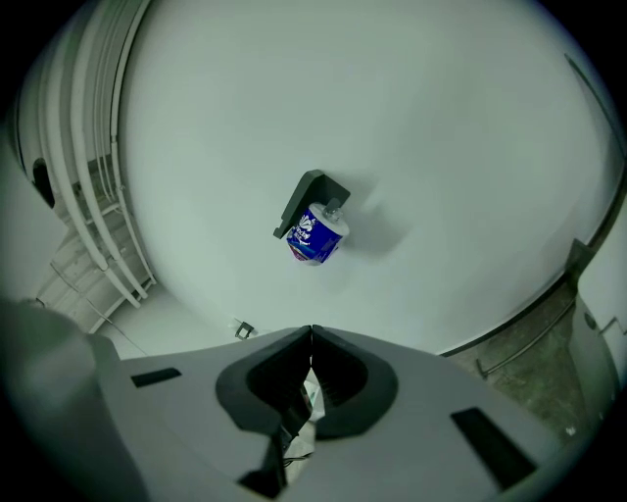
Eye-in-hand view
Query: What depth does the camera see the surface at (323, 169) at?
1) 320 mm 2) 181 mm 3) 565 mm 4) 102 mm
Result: 1
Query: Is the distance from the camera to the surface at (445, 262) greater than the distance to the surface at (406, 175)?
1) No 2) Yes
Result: 2
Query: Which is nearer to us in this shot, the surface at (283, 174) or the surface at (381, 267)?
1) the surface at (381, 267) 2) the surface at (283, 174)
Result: 2
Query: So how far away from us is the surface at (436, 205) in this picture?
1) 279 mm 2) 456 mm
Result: 1
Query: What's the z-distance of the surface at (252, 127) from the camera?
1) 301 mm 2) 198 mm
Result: 1
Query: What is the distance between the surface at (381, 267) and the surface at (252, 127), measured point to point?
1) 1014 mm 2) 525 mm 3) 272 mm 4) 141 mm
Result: 2
